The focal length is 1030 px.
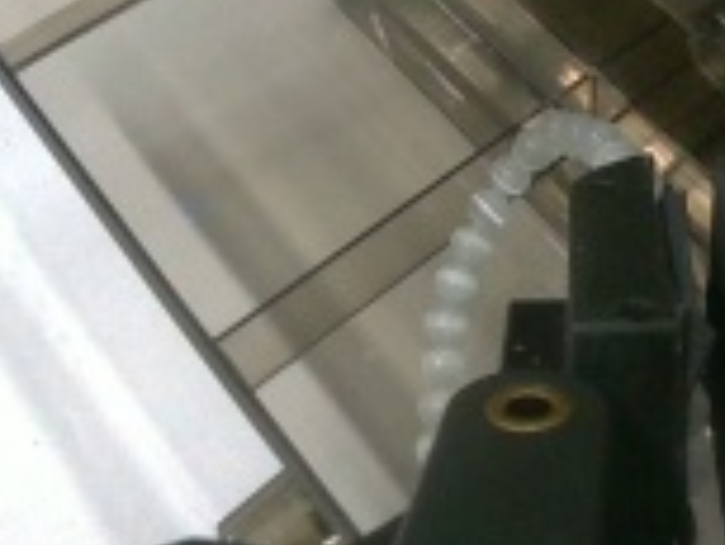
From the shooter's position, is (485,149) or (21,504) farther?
(485,149)

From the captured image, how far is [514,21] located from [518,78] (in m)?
0.013

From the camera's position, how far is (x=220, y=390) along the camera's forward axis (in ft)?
0.618

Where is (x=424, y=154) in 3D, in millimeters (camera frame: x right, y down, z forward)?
(13, -24, 208)

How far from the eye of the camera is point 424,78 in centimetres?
20.8

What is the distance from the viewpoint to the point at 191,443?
0.185 metres

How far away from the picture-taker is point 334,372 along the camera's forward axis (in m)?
0.188

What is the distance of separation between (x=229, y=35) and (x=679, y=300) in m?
0.167

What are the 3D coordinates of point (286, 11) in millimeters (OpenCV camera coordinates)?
(-16, -57, 229)

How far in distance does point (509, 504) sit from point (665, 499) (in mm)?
21

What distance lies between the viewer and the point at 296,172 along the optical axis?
8.22 inches

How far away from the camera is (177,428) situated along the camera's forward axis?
0.611ft

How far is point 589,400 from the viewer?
0.072 metres

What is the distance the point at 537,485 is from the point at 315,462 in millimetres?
119

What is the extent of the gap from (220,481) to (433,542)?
0.408 feet

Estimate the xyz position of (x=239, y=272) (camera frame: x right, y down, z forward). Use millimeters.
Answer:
(-21, 0, 199)

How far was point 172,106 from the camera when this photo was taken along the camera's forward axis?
0.721ft

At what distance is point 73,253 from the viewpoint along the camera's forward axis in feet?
0.673

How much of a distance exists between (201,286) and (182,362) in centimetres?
1.5
